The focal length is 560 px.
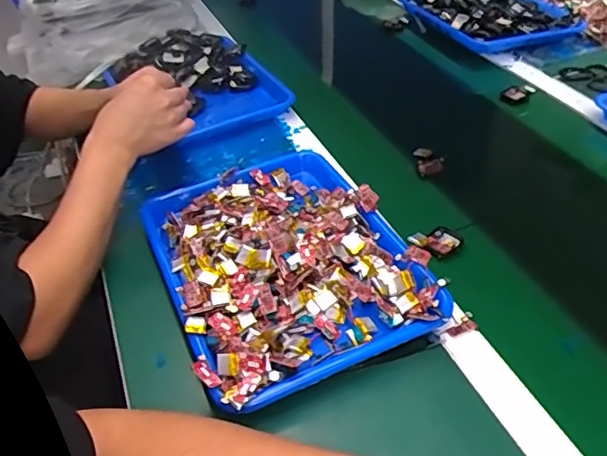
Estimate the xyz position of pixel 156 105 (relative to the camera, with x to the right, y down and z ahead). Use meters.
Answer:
(-0.170, -0.141, 0.641)

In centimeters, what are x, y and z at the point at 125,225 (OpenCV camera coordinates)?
(-22.0, -0.3, 68.7)

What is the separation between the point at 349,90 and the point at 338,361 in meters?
1.057

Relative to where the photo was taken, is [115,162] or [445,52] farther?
[445,52]

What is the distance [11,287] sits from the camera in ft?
1.790

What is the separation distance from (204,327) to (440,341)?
228 millimetres

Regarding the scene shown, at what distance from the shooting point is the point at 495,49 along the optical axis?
97.4 centimetres

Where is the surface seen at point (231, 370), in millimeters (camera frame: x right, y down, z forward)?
(-64, 125, 490)

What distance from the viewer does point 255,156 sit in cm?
79.9

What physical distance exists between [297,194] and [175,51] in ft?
1.503

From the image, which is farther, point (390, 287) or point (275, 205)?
point (275, 205)

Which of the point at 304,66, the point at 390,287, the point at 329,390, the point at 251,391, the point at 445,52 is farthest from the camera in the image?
the point at 304,66

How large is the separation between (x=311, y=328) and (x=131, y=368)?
247 millimetres

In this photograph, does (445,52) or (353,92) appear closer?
(445,52)

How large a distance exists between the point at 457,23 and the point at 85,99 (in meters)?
0.664

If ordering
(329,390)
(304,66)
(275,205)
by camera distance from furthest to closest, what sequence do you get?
(304,66), (275,205), (329,390)

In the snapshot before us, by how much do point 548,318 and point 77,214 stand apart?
0.504 metres

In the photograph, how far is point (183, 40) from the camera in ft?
3.322

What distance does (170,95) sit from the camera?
65.6cm

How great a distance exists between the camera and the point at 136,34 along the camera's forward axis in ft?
3.370

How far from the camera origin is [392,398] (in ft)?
1.797

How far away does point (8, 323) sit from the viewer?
546mm

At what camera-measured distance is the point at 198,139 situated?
2.748 ft
